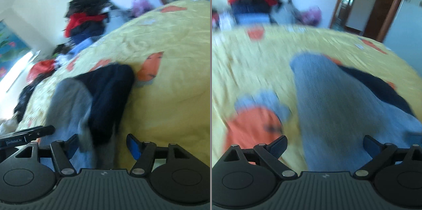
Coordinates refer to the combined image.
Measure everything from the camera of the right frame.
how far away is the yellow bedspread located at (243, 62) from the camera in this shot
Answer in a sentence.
The yellow bedspread located at (243, 62) sits about 27.0 cm away.
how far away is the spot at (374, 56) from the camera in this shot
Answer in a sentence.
The spot at (374, 56) sits about 47.8 cm away.
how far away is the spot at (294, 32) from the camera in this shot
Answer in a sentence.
The spot at (294, 32) sits about 46.2 cm away.
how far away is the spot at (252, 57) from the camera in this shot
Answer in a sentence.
The spot at (252, 57) sits about 29.3 cm away.
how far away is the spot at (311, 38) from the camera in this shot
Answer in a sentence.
The spot at (311, 38) sits about 44.3 cm away.
